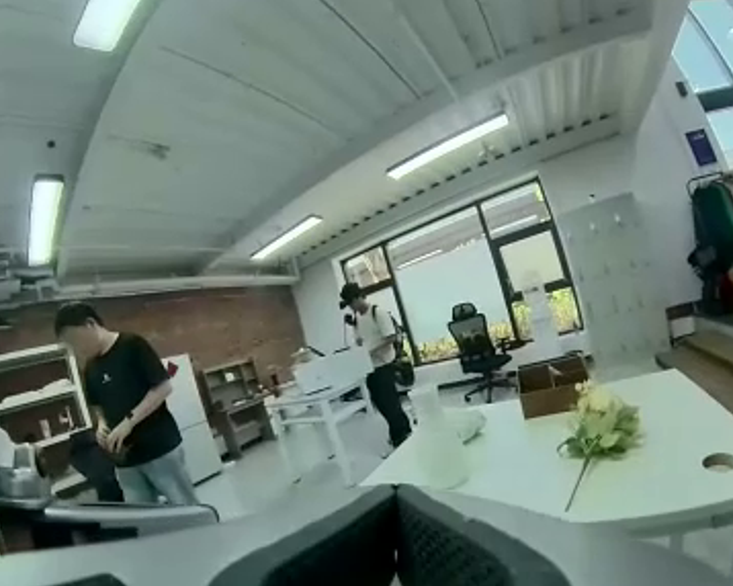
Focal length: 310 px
- Please compute the straight-line distance between the surface at (209, 111) and the flowers at (596, 423). (Unit: feet) Roughly is fine. Just the number. Answer 'null' if you can't see it.
= 9
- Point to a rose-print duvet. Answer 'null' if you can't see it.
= null
